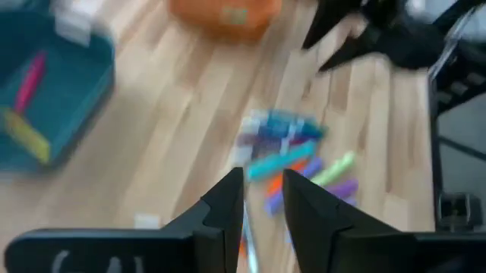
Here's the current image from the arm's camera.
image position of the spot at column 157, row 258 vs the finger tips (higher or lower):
lower
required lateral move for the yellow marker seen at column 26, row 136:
left
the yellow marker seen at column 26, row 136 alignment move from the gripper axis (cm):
28.4 left, 4.5 down
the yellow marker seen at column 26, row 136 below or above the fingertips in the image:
above
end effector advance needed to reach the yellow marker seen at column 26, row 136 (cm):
18.9
